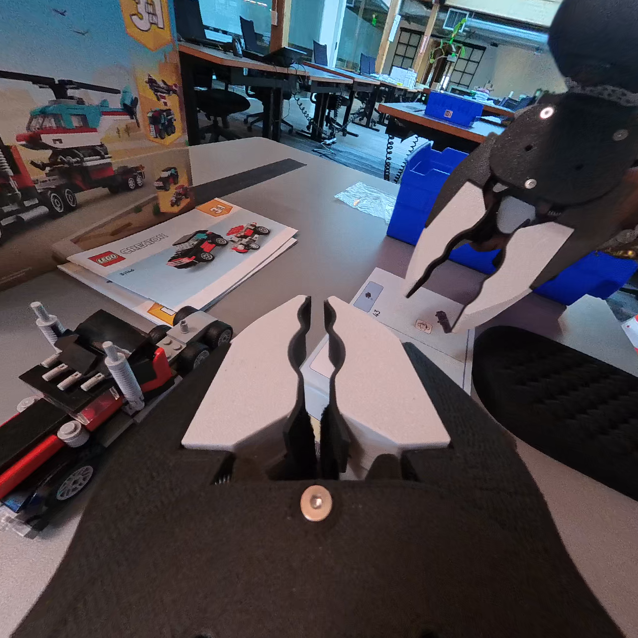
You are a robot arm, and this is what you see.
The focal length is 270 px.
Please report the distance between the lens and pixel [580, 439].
About 7 in

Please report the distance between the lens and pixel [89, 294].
About 8 in

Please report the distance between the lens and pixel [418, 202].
About 14 in

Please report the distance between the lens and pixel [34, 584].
About 4 in

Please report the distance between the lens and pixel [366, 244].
About 15 in

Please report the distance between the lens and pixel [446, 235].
About 8 in

